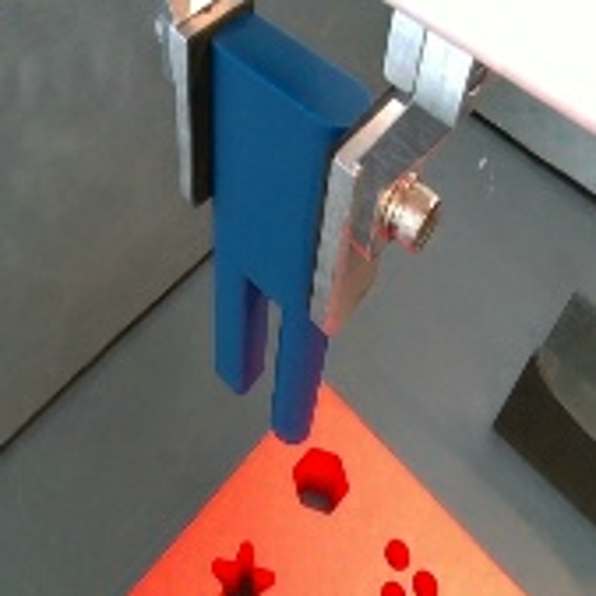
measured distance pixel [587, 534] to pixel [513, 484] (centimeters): 5.2
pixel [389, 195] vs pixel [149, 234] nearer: pixel [389, 195]
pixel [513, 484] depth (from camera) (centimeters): 41.7
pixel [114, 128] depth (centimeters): 43.4
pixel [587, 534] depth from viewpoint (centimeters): 40.3
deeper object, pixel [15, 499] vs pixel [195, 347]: pixel [195, 347]
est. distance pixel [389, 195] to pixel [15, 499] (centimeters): 36.3
